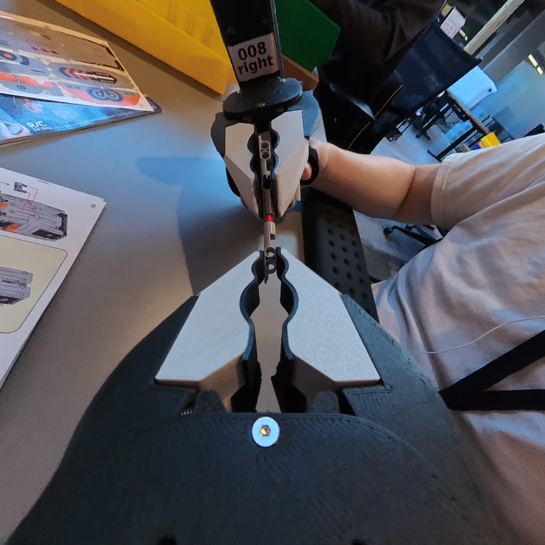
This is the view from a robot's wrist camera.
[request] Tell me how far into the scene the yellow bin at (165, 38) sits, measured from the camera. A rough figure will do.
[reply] About 32 cm.
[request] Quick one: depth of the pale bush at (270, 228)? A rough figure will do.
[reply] About 14 cm.
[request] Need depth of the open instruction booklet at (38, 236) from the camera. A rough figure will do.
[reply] About 17 cm.
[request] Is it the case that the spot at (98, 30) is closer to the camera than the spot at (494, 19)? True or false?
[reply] True.
